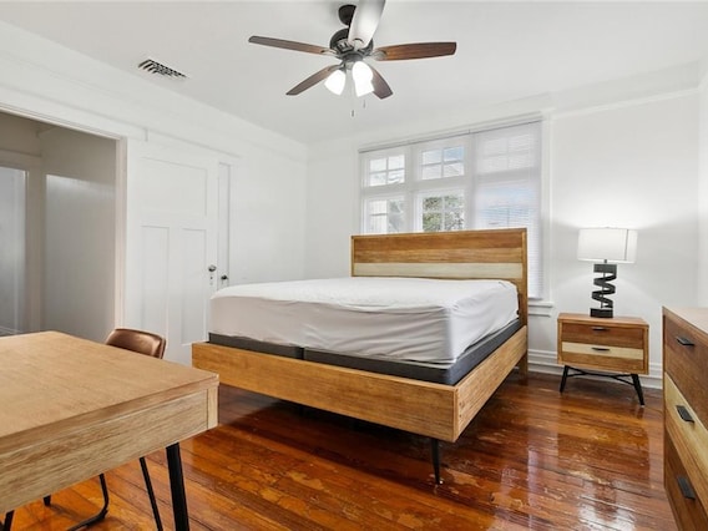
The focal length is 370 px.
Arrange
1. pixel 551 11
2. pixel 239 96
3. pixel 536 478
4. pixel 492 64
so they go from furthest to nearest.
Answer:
pixel 239 96 → pixel 492 64 → pixel 551 11 → pixel 536 478

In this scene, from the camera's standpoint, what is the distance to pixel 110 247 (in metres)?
3.34

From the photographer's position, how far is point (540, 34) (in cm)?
246

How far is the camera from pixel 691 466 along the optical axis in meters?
1.02

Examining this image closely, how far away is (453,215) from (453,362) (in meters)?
2.46

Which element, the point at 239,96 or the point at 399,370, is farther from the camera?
the point at 239,96

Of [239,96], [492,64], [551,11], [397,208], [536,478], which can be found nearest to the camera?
[536,478]

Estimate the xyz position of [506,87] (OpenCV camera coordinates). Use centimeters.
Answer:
(135, -156, 322)

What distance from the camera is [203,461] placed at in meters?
1.86

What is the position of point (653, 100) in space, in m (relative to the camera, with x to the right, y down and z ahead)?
(2.44, -1.34, 2.96)

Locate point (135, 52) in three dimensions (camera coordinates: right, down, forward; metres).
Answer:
(-1.60, -1.56, 2.71)

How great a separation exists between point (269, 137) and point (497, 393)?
361 cm

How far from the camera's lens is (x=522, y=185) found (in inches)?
138

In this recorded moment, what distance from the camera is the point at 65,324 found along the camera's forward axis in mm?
3890

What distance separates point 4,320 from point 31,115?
3.37 m

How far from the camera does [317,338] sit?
2052 millimetres

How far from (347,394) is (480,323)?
0.84 metres

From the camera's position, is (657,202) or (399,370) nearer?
(399,370)

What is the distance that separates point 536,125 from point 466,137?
2.14 feet

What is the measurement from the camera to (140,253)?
10.1ft

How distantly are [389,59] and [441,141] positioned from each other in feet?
6.22

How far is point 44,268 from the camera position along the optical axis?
4260mm

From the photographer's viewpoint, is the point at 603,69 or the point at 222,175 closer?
the point at 603,69
